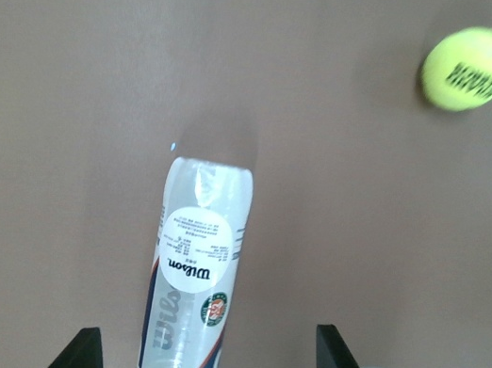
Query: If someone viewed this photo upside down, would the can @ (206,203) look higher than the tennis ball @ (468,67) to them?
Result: Yes.
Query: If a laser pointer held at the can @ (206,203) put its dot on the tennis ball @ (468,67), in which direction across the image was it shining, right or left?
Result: Right.
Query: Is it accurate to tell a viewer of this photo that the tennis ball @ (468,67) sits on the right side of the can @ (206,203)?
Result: Yes.
